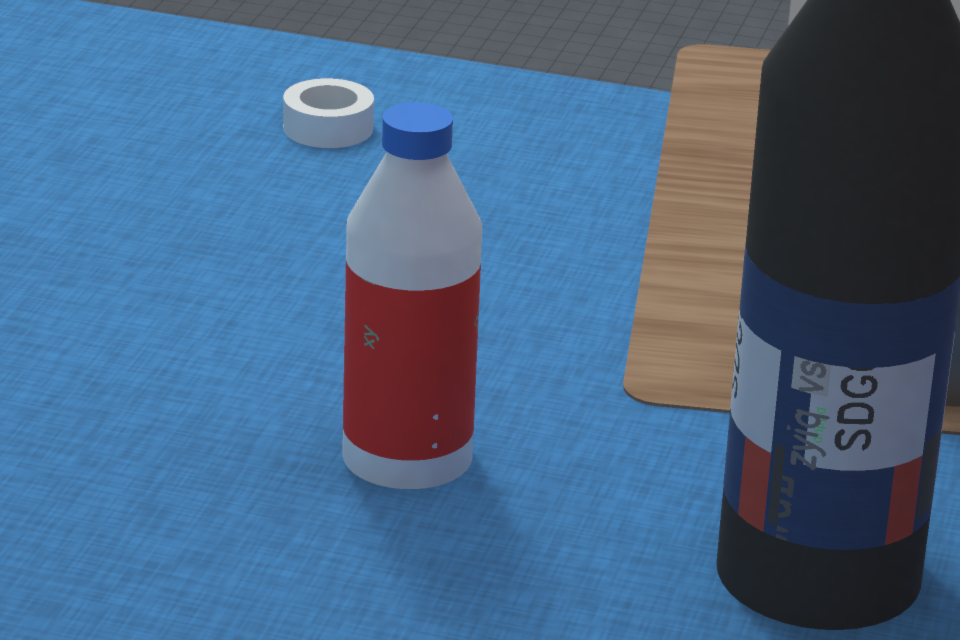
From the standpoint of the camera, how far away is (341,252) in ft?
4.988

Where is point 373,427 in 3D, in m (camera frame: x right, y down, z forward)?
(-0.047, 0.047, 1.315)

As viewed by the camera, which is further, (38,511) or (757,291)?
(38,511)

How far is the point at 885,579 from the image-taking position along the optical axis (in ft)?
4.058

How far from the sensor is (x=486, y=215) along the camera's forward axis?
1.563 m

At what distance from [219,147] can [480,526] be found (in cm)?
39.6

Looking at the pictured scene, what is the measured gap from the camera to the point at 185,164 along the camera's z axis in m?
1.602

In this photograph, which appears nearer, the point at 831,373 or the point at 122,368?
the point at 831,373

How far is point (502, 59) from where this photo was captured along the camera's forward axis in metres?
4.019

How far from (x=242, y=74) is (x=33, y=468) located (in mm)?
435

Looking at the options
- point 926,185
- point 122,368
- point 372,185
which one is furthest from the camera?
point 122,368

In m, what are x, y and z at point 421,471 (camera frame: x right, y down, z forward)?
(-0.026, 0.067, 1.322)

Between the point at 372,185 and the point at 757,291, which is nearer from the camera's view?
the point at 757,291

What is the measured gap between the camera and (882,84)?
1.129 m

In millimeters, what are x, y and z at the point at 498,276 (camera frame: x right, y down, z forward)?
(9, -22, 1504)

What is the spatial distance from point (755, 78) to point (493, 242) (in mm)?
262

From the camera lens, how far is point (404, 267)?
127.1 centimetres

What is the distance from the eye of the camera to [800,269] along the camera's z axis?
116.9cm

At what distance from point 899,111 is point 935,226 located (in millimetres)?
55

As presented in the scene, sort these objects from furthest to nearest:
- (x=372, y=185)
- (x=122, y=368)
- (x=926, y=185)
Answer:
(x=122, y=368) → (x=372, y=185) → (x=926, y=185)

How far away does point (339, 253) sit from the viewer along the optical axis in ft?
4.984

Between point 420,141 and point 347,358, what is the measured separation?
0.372 feet

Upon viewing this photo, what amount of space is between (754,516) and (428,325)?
0.166 meters
